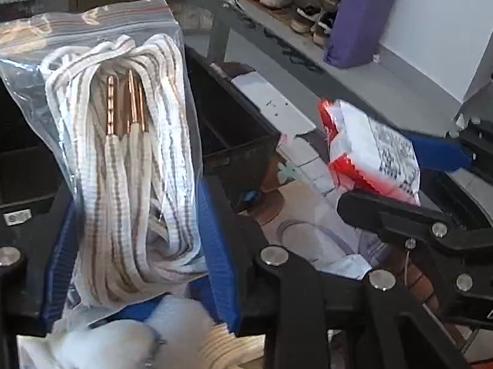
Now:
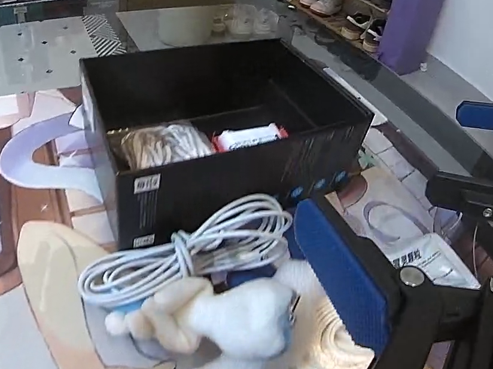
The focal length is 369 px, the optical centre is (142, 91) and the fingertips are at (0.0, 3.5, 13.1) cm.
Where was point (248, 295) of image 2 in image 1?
[109, 336]
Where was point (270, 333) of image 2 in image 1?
out of view
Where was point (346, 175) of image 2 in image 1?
[258, 194]
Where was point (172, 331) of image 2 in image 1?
[46, 362]
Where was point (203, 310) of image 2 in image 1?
[72, 346]
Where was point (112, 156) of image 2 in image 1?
out of view
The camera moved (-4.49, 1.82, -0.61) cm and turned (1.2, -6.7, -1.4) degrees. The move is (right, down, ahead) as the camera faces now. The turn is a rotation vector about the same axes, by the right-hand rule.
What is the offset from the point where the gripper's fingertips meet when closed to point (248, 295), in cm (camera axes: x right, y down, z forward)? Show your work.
In image 1: (109, 336)
Lens distortion: too large to triangulate
Estimated depth ≈ 12.7 cm
Right of the camera ≈ 4.3 cm
Down from the camera ≈ 8.2 cm
From the fingertips = (right, down, depth) - fingertips = (4.3, 8.2, 12.7) - (0.0, 3.5, 13.1) = (4.3, 4.7, -0.4) cm
Would closing now pinch that exact spot? no
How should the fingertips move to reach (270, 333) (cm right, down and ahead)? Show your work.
In image 1: out of view, so can't triangulate
Estimated depth ≈ 11.1 cm
Right of the camera ≈ 4.8 cm
Down from the camera ≈ 9.2 cm
From the fingertips = (right, down, depth) - fingertips = (4.8, 9.2, 11.1) - (0.0, 3.5, 13.1) = (4.8, 5.7, -2.0) cm
Would closing now pinch that exact spot? no
